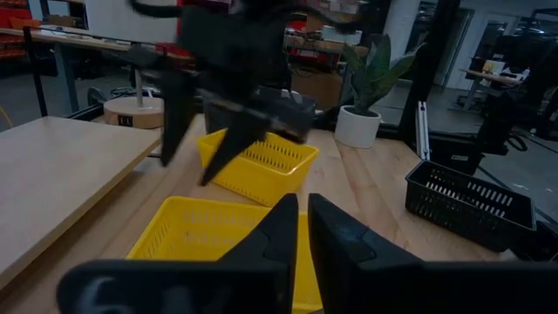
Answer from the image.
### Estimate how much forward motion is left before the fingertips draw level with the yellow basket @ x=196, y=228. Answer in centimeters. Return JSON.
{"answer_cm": 15.5}

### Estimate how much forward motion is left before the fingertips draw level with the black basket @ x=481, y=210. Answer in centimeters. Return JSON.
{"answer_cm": 22.5}

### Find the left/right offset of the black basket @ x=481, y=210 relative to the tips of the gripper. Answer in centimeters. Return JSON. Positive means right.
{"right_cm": 25.1}

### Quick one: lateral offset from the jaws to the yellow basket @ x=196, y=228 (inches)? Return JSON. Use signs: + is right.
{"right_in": -3.9}

